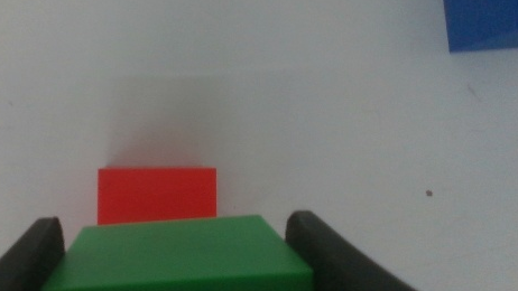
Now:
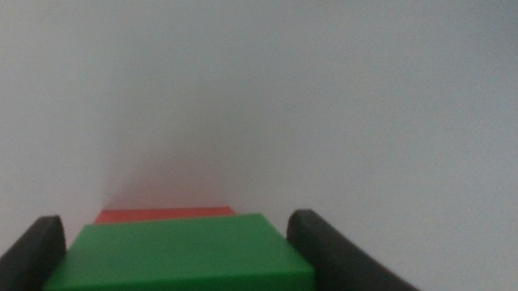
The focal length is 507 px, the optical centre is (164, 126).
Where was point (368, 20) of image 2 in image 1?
[307, 35]
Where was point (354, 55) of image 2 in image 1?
[297, 61]
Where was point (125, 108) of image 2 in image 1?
[125, 95]
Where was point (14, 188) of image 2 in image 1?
[42, 152]
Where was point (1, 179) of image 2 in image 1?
[33, 145]
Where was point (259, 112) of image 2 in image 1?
[225, 101]
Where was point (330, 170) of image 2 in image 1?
[277, 146]
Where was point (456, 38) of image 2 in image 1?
[373, 50]
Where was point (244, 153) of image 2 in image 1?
[214, 132]
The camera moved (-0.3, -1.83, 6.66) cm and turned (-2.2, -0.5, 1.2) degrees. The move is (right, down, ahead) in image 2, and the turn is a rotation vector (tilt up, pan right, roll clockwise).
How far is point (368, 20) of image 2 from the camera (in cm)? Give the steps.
Match in image 1: (307, 35)
Lens distortion: small
With the camera's turn undone = (307, 35) rotated by (2.2, 0.5, -1.2) degrees = (311, 11)
Parallax in x = 311 - 368 = -57 px
Pixels from centre = 311 - 164 = 147 px
Depth = (focal length × move right - pixels from centre × move ahead) / parallax = (507 × (-0.3) - 147 × 6.66) / (-57) = (-152.1 - 979.02) / (-57) = -1131.12 / (-57) = 19.8 cm
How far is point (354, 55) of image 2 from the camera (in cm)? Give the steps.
Match in image 1: (297, 61)
Lens distortion: small
With the camera's turn undone = (297, 61) rotated by (2.2, 0.5, -1.2) degrees = (301, 38)
Parallax in x = 301 - 354 = -53 px
Pixels from centre = 301 - 164 = 137 px
Depth = (focal length × move right - pixels from centre × move ahead) / parallax = (507 × (-0.3) - 137 × 6.66) / (-53) = (-152.1 - 912.42) / (-53) = -1064.52 / (-53) = 20.1 cm
